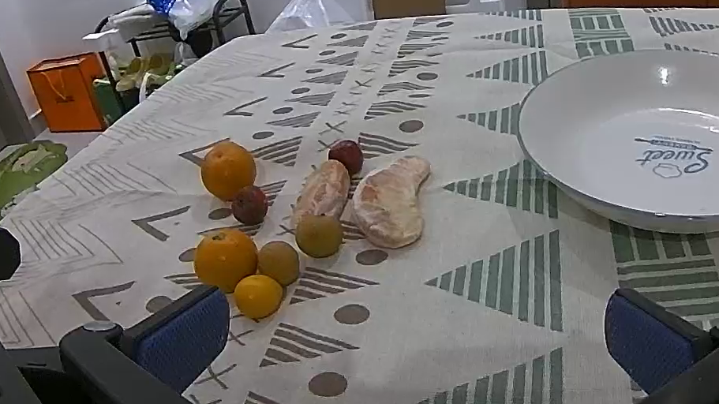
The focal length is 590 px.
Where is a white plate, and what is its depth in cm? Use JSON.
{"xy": [657, 139], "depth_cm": 38.3}
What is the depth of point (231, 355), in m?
0.286
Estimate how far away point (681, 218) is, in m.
0.268
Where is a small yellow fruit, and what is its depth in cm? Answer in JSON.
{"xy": [259, 296], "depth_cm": 30.4}
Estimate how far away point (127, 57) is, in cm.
210.7
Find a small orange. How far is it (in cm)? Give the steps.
Position in the image: (228, 167)
Edge pixels: (207, 190), (247, 149)
Apparent span = √((247 - 207)² + (190 - 149)²) = 57 px
Real span ≈ 4.2 cm
Distance = focal length × real span / apparent span = 590 × 4.2 / 57 = 43.5 cm
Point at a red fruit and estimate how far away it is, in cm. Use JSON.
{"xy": [346, 153], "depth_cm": 41.5}
